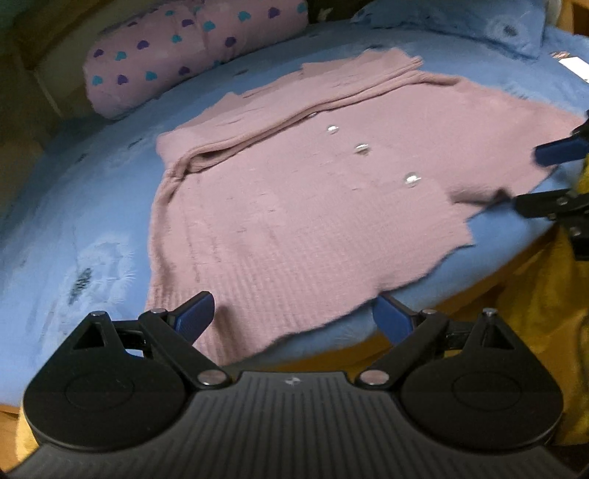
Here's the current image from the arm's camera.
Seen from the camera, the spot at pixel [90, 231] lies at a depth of 34.1 centimeters.
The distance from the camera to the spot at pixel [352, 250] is 17.7 centimeters.
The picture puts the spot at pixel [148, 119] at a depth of 64.3 centimeters.
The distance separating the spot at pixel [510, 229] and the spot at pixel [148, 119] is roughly 80.7 centimeters.
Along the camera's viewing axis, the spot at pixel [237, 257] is 20.3 centimeters out.
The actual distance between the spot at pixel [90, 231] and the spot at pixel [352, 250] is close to 39.0 centimeters.
